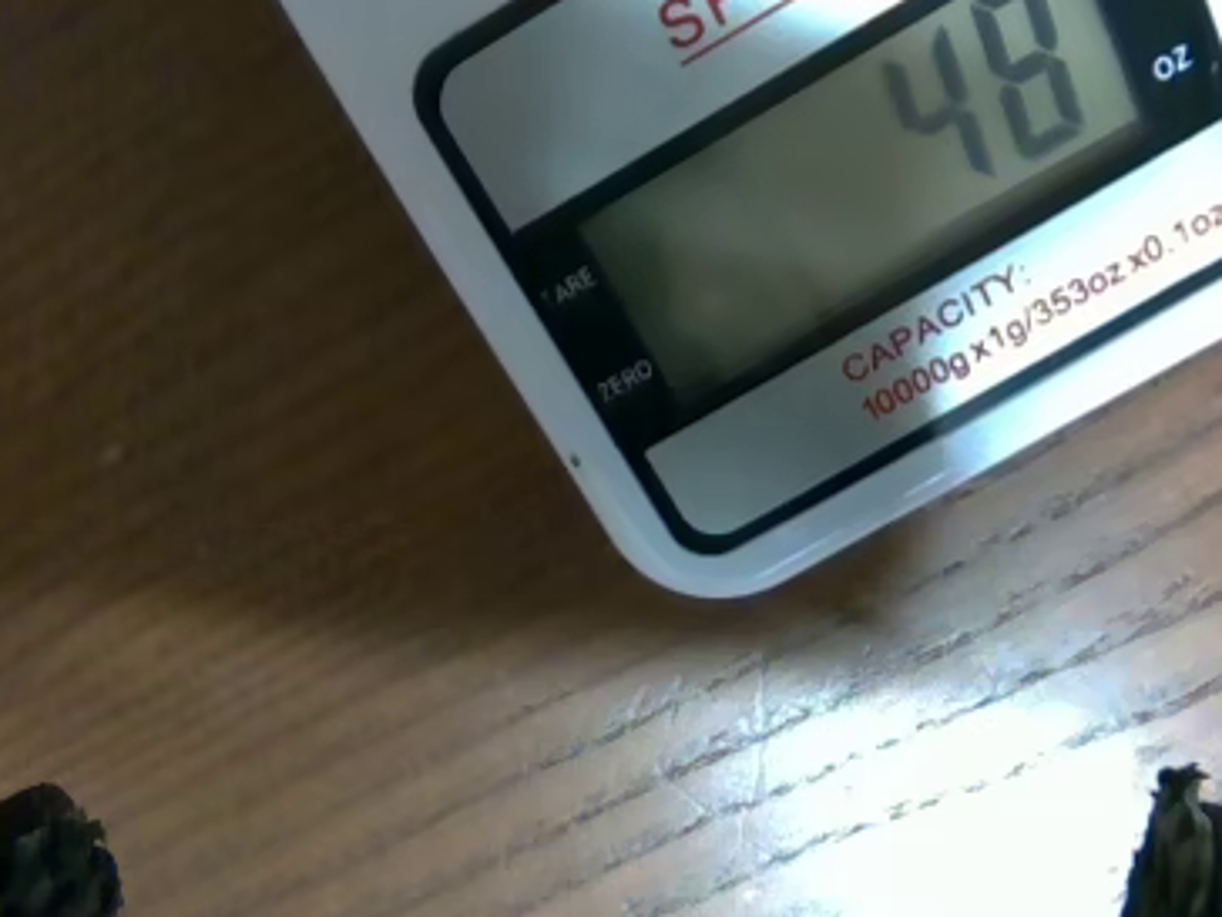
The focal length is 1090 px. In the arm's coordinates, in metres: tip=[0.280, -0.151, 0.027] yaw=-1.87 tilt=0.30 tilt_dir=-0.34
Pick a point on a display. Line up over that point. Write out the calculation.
Display: pixel (894, 196)
Spot straight below the gripper: (611, 706)
Offset right in the picture ≈ 0.027 m
Offset up in the picture ≈ 0.059 m
Picture right, in the arm's axes = (cos(yaw), sin(yaw)) = (cos(-1.87), sin(-1.87)) = (-0.295, -0.956)
Picture up, in the arm's axes = (-sin(yaw), cos(yaw)) = (0.956, -0.295)
Move = offset right × picture right + offset up × picture up = 0.027 × (-0.295, -0.956) + 0.059 × (0.956, -0.295) = (0.048, -0.043) m
New position = tip + move = (0.280, -0.151) + (0.048, -0.043) = (0.328, -0.194) m
Distance to move = √(0.048² + (-0.043)²) = 0.064 m
Lined up to begin with (within 0.02 m)? 0.064 ≥ 0.02, so no
